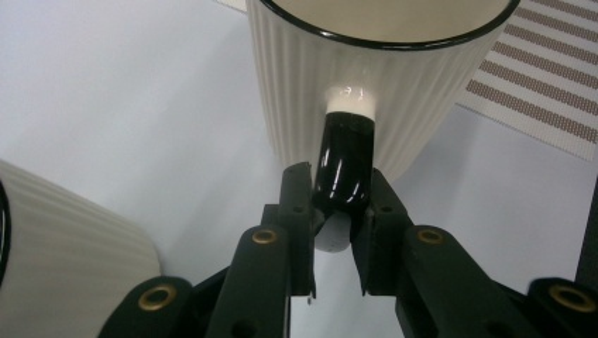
How much distance separates the camera from the spot at (584, 185)?
18 centimeters
What's the depth of the spot at (50, 216) in this frame?
9 centimeters
At what distance from the camera does the spot at (501, 126) appear?
20 centimeters
What's the 3D distance the spot at (199, 178) to the spot at (50, 216)?
10 centimeters
Which is at less depth: the spot at (188, 51) or the spot at (215, 226)?
the spot at (215, 226)
If I'm looking through this camera, how far away is the spot at (305, 269)?
7 centimeters
How far away from the viewer does the spot at (199, 178) sit?
19 centimeters
Checking: how far is the spot at (584, 185) from the spot at (188, 51)?
28 centimeters
